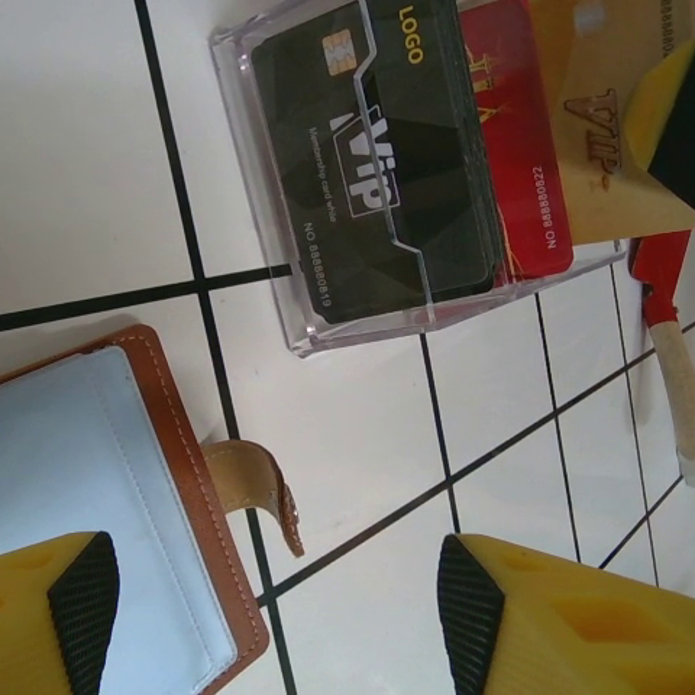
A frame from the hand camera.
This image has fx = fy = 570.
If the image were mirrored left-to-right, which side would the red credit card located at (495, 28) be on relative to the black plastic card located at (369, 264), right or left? left
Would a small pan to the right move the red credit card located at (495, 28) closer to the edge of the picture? no
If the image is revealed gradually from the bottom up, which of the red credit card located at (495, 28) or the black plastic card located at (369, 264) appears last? the red credit card
